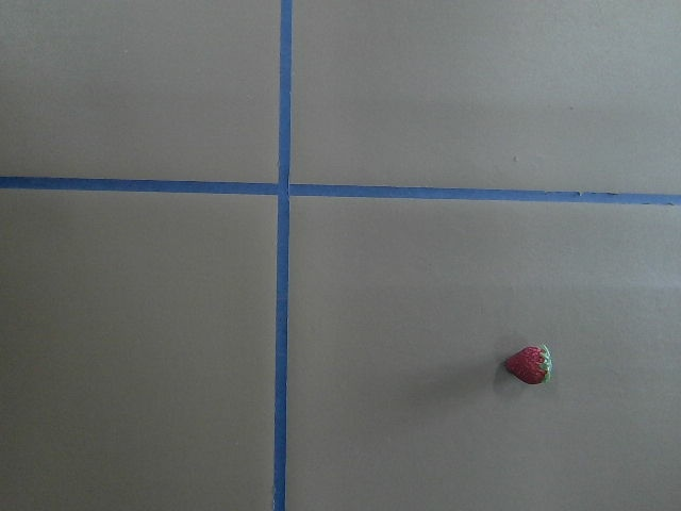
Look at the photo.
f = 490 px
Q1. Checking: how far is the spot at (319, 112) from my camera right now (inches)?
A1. 17.0 in

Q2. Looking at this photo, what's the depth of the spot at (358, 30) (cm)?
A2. 43.7 cm

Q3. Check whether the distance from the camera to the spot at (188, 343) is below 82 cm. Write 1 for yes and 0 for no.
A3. 1

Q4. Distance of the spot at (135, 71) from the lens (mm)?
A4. 419 mm

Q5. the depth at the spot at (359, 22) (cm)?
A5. 43.7 cm

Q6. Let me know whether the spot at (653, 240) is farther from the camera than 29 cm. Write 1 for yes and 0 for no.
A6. 1

